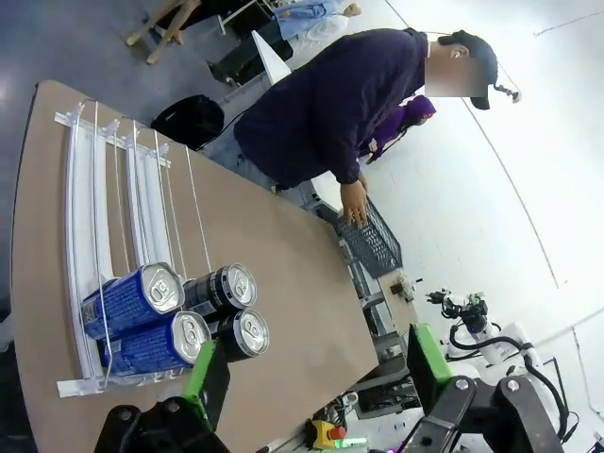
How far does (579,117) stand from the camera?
12.013 feet

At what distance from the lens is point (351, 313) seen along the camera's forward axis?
1.20 metres

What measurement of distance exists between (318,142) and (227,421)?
2.469 ft

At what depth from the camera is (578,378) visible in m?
3.15

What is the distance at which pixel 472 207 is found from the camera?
4460 mm

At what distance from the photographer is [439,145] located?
16.056 feet

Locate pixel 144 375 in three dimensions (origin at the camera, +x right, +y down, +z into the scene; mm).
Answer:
(-205, 164, 373)

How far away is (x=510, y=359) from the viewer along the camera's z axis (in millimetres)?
1080

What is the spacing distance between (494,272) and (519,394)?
4709 mm

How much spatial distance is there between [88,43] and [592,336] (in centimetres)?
577.9

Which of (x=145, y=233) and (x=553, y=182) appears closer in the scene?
(x=145, y=233)

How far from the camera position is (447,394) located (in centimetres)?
9.3

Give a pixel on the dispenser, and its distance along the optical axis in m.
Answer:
[101,189], 0.424 m

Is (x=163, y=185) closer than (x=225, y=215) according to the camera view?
Yes

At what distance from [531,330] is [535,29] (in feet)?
14.07

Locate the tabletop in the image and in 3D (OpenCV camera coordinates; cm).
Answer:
(282, 274), at (-6.4, 7.5, 84.8)

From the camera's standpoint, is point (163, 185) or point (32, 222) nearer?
point (32, 222)

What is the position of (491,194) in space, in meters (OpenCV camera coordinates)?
(2.603, -0.701, 4.355)

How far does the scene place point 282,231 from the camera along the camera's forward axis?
3.110 feet
